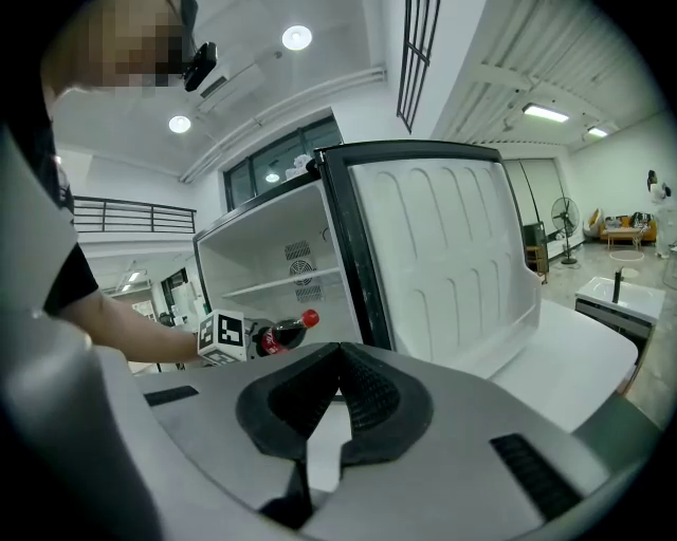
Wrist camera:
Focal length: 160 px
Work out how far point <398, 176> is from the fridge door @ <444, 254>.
13.8 centimetres.
